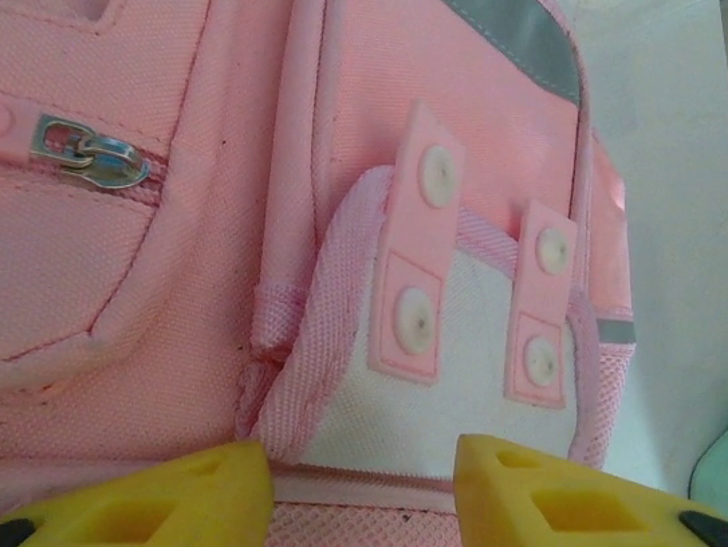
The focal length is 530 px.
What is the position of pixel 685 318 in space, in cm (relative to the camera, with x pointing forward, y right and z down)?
(41.5, 24.9, 3.5)

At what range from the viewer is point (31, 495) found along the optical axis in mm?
71

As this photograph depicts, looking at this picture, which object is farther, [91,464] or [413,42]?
[413,42]

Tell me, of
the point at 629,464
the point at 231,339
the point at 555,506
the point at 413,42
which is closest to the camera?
the point at 555,506

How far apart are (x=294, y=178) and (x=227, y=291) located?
25 millimetres

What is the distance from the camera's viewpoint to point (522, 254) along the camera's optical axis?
0.440 ft

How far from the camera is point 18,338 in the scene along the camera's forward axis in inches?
2.83

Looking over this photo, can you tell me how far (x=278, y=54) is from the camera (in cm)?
11.2

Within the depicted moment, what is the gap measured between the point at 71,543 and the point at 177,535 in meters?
0.012

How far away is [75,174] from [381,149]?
0.061 meters

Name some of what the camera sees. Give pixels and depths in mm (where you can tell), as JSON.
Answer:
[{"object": "silver zip slider", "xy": [95, 158]}, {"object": "student bag", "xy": [183, 295], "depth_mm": 91}]

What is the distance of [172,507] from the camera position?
6.9 cm

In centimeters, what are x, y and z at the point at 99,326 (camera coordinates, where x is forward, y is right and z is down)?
(7.7, -4.0, 0.8)

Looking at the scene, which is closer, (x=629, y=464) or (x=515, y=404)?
(x=515, y=404)

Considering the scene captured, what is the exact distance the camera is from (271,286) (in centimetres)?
9.3

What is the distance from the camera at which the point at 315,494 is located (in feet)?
0.300

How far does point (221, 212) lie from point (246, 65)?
32 mm

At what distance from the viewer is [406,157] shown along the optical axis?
0.353ft
